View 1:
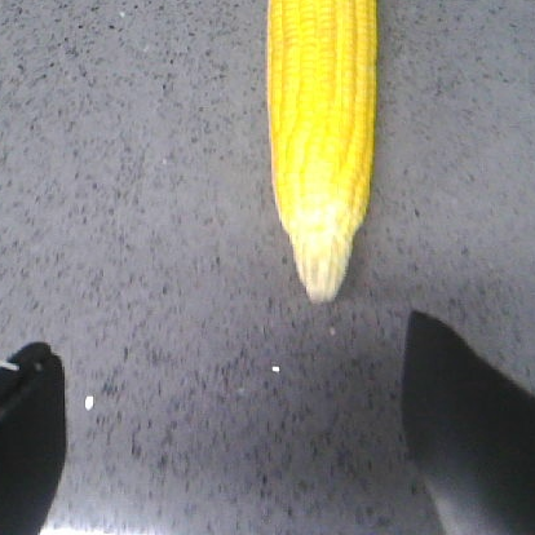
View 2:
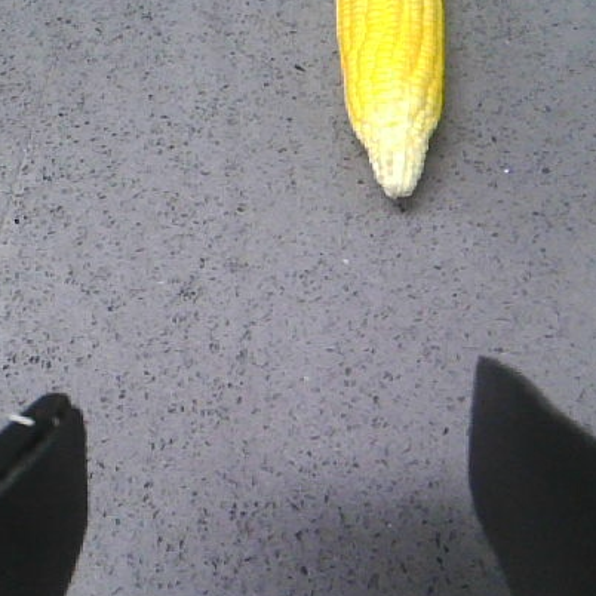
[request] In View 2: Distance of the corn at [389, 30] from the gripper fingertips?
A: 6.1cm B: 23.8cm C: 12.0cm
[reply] B
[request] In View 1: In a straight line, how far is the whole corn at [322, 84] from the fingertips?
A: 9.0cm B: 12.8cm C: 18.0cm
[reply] C
